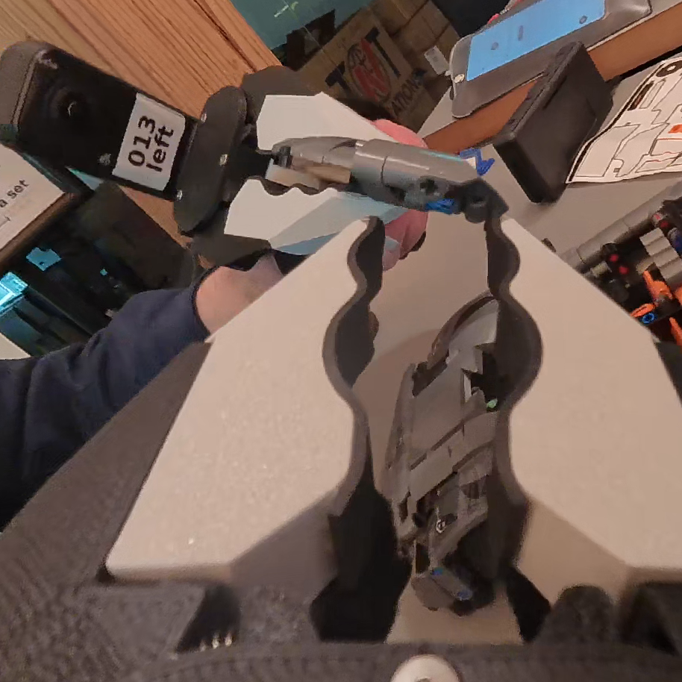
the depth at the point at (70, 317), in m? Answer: 0.884 metres
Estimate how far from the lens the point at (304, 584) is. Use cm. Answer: 7.5 centimetres
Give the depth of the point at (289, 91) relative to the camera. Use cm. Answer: 24.9 centimetres
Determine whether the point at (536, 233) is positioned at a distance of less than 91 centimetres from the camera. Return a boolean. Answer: true
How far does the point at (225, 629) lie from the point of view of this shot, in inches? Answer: 2.7 inches
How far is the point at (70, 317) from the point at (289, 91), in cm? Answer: 71.9 centimetres
